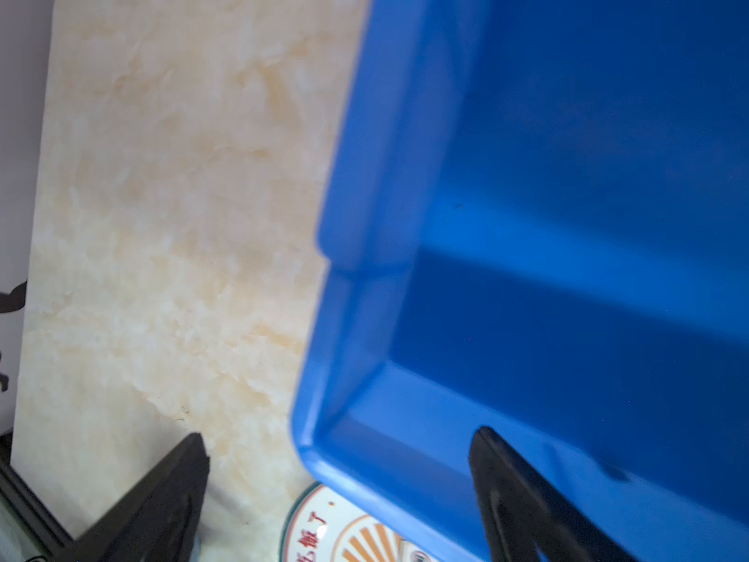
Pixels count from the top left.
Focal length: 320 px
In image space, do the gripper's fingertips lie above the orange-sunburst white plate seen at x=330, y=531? yes
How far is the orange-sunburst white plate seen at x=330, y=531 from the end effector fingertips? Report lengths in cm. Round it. approximately 19cm
